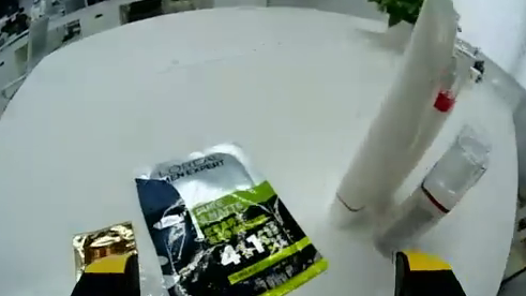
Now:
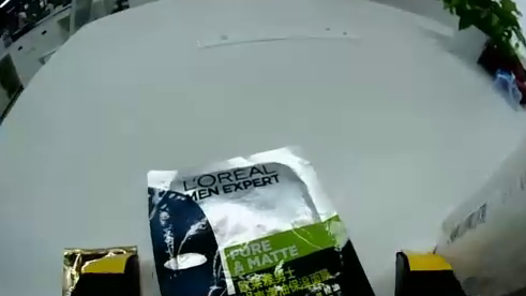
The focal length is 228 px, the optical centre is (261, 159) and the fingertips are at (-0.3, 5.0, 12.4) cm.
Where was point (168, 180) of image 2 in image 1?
[148, 172]
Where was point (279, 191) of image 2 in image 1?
[224, 170]
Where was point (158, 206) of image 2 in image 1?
[143, 189]
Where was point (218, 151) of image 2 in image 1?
[180, 149]
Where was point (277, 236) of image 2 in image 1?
[227, 197]
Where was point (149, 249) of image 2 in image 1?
[141, 217]
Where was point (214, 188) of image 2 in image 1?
[181, 173]
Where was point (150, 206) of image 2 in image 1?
[138, 190]
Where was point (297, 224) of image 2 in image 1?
[239, 189]
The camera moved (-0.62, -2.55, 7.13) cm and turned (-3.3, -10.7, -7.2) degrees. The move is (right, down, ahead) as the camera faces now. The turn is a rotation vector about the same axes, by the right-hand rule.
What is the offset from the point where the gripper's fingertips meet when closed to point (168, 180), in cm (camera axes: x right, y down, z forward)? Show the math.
Match in image 1: (148, 172)
Lens distortion: small
Without the rotation = (148, 172) rotated by (3.3, 10.7, 7.2) degrees = (197, 148)
Parallax in y = 148 - 180 = -32 px
Pixels from centre = 148 - 159 = -11 px
Depth = (focal length * move down - pixels from centre * move ahead) / parallax = (228 * (-2.55) - (-11) * 7.13) / (-32) = (-581.4 - (-78.43)) / (-32) = -502.97 / (-32) = 15.7 cm
Right of the camera ~ -6.8 cm
Down from the camera ~ 1.6 cm
From the fingertips = (right, down, depth) - fingertips = (-6.8, 1.6, 15.7) - (-0.3, 5.0, 12.4) = (-6.5, -3.4, 3.3) cm
Would the fingertips close on that exact spot? no
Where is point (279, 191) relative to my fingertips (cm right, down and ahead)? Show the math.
Match in image 1: (224, 170)
Lens distortion: small
Without the rotation = (224, 170) rotated by (3.3, 10.7, 7.2) degrees = (267, 155)
Parallax in y = 155 - 191 = -36 px
Pixels from centre = 155 - 159 = -4 px
Depth = (focal length * move down - pixels from centre * move ahead) / parallax = (228 * (-2.55) - (-4) * 7.13) / (-36) = (-581.4 - (-28.52)) / (-36) = -552.88 / (-36) = 15.4 cm
Right of the camera = (x - centre x) * depth / focal length = (279 - 261) * 15.4 / 228 = 1.2 cm
Down from the camera = (y - centre y) * depth / focal length = (191 - 159) * 15.4 / 228 = 2.2 cm
From the fingertips = (right, down, depth) - fingertips = (1.2, 2.2, 15.4) - (-0.3, 5.0, 12.4) = (1.5, -2.8, 3.0) cm
Would the fingertips close on that exact spot? no
